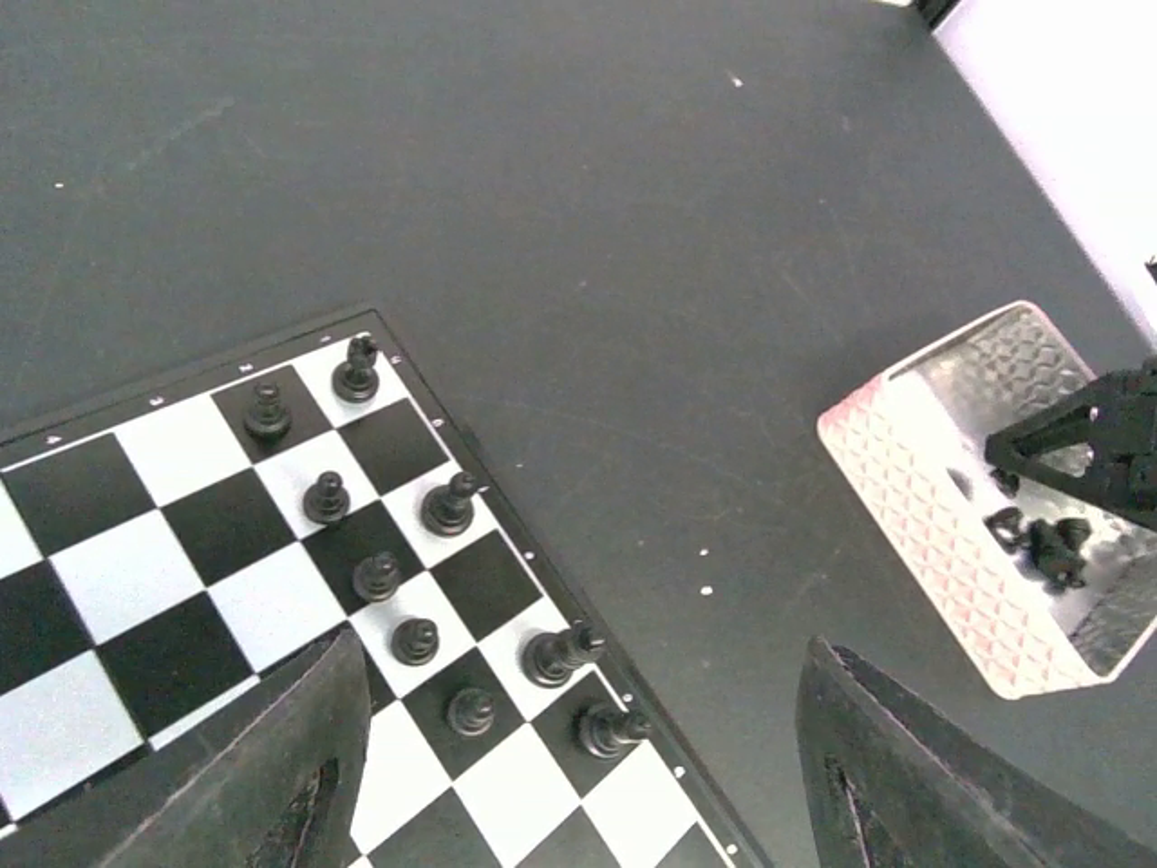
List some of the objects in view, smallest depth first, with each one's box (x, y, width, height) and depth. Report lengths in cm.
black and white chessboard: [0, 309, 757, 559], 22.4 cm
black chess piece: [447, 687, 48, 51], 22.7 cm
black chess piece: [390, 618, 49, 47], 22.9 cm
black chess piece: [353, 552, 50, 50], 23.1 cm
black chess piece: [577, 703, 76, 57], 23.7 cm
black chess piece: [304, 470, 47, 54], 24.0 cm
black chess piece: [521, 622, 85, 67], 24.1 cm
black chess piece: [244, 383, 47, 58], 24.6 cm
black chess piece: [421, 472, 58, 65], 24.9 cm
black chess piece: [331, 335, 49, 68], 26.4 cm
white plastic basket: [817, 302, 340, 398], 33.7 cm
black chess piece: [1029, 519, 57, 71], 39.5 cm
black chess piece: [983, 506, 44, 47], 40.0 cm

